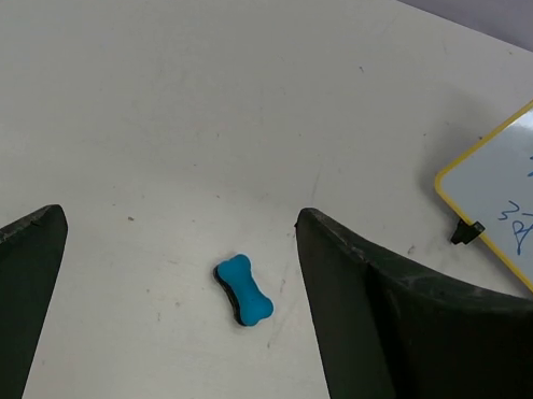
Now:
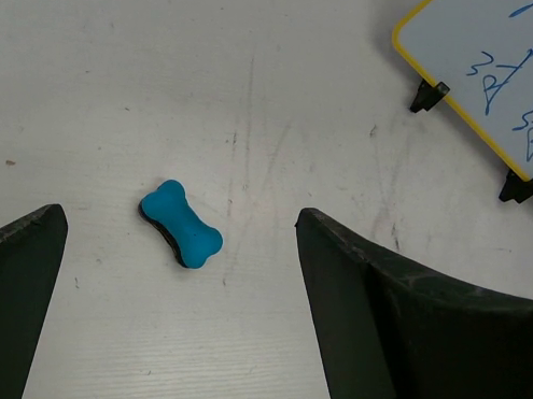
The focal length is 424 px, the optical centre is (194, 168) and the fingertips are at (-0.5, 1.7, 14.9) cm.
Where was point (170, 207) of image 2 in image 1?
[237, 274]
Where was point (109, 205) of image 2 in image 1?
[193, 264]
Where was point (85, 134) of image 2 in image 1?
[185, 209]
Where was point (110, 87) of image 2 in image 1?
[208, 179]
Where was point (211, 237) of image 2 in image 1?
[265, 304]
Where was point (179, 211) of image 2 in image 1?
[244, 279]
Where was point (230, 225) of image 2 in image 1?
[281, 299]
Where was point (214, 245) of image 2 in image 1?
[266, 311]
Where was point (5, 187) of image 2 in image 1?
[124, 235]
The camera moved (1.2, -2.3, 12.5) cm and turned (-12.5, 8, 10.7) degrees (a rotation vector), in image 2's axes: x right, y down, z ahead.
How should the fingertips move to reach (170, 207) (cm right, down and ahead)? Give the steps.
Match in image 1: (237, 274)
Lens distortion: small
Corrected for the turn = (237, 274) rotated by (12.5, -8, -10.7) degrees = (187, 175)
Shift in y = 175 - 207 = -32 px
Pixels from centre = 175 - 168 = 7 px
Depth = (focal length * move down - pixels from centre * move ahead) / shift = (424 * (-2.3) - 7 * 12.5) / (-32) = (-975.2 - 87.5) / (-32) = -1062.7 / (-32) = 33.2 cm
Right of the camera = (x - centre x) * depth / focal length = (170 - 194) * 33.2 / 424 = -1.9 cm
Down from the camera = (y - centre y) * depth / focal length = (207 - 168) * 33.2 / 424 = 3.1 cm
Offset = (right, down, depth) - fingertips = (-1.9, 3.1, 33.2) - (-0.5, 1.7, 14.9) = (-1.4, 1.4, 18.3) cm
Between the fingers? no
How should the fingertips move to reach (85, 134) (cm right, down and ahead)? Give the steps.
Match in image 1: (185, 209)
Lens distortion: small
Corrected for the turn = (185, 209) rotated by (12.5, -8, -10.7) degrees = (124, 123)
Shift in x = 124 - 85 = 39 px
Pixels from centre = 124 - 194 = -70 px
Depth = (focal length * move right - pixels from centre * move ahead) / shift = (424 * 1.2 - (-70) * 12.5) / 39 = (508.8 - (-875)) / 39 = 1383.8 / 39 = 35.5 cm
Right of the camera = (x - centre x) * depth / focal length = (85 - 194) * 35.5 / 424 = -9.1 cm
Down from the camera = (y - centre y) * depth / focal length = (134 - 168) * 35.5 / 424 = -2.8 cm
Offset = (right, down, depth) - fingertips = (-9.1, -2.8, 35.5) - (-0.5, 1.7, 14.9) = (-8.6, -4.5, 20.6) cm
Between the fingers? no
